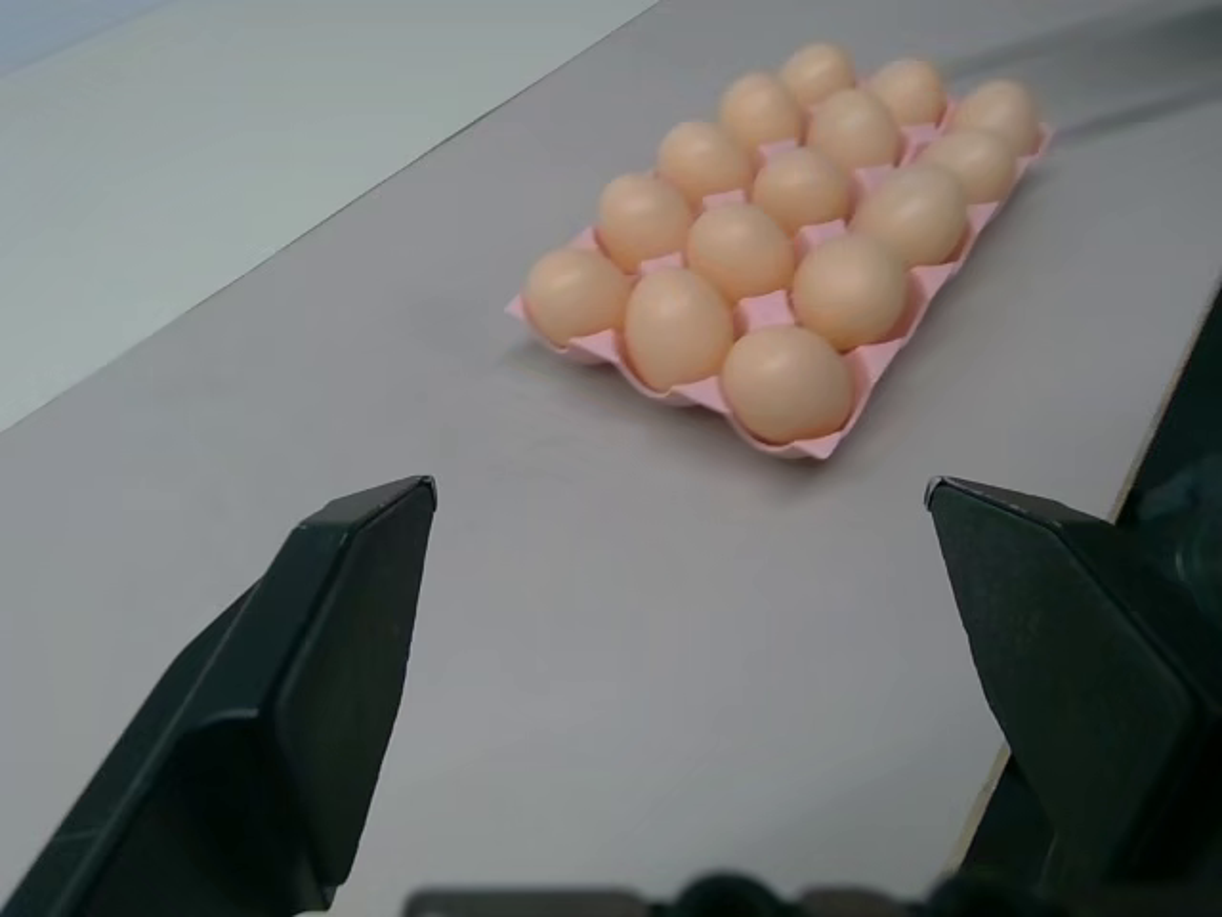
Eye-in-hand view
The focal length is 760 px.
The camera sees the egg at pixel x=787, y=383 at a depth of 235 mm.
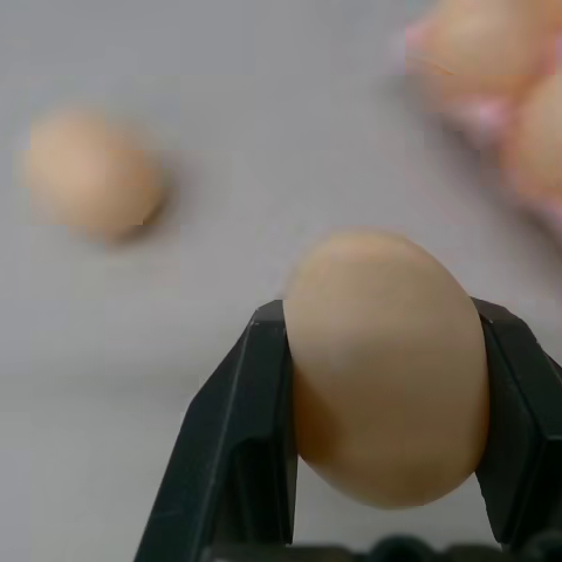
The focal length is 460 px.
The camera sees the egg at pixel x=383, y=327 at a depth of 70 mm.
